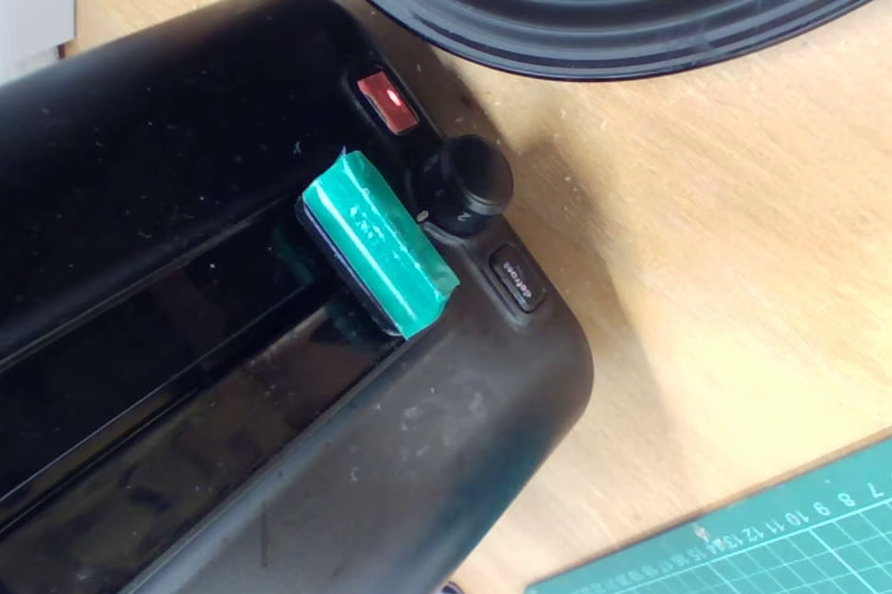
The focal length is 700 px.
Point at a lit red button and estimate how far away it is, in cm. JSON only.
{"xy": [387, 102], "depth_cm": 21.3}
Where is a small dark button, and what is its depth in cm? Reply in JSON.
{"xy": [516, 278], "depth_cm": 22.2}
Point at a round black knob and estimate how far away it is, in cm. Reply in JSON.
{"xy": [465, 182], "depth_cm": 19.9}
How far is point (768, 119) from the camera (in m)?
0.18
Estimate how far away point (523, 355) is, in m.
0.22
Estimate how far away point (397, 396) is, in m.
0.19
